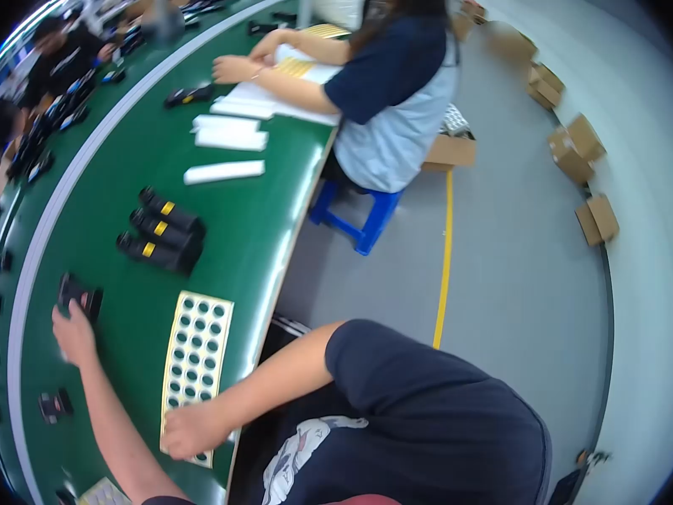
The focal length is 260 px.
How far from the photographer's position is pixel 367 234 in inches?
45.38

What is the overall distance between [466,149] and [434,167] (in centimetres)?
32.6

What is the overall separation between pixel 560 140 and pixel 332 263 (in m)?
2.637

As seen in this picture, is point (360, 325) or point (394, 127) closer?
point (360, 325)

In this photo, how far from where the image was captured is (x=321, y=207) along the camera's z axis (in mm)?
1220

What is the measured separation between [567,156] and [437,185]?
1.953m

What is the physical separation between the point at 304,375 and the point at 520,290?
1475 millimetres

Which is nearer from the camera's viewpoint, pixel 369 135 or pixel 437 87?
pixel 437 87

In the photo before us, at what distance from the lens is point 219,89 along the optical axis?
58.9 cm

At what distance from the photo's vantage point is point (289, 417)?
45.2cm

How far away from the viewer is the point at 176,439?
25.5 centimetres

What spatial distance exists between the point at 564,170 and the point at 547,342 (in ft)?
6.820

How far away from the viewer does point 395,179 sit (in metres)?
0.755

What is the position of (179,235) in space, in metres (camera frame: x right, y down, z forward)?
(-0.264, -0.031, 0.378)

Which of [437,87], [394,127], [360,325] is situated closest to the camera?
[360,325]

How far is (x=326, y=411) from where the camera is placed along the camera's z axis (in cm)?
42.4

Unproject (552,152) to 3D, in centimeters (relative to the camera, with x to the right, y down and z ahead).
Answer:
(225.2, -106.7, 182.6)

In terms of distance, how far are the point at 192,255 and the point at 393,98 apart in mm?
530

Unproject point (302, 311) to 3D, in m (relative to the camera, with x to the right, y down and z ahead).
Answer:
(-0.155, 0.269, 1.151)

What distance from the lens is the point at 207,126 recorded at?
0.513m

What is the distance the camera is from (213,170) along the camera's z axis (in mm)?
466

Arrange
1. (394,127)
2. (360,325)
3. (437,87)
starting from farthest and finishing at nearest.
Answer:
(394,127) > (437,87) > (360,325)

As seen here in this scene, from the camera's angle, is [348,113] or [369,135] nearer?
[348,113]
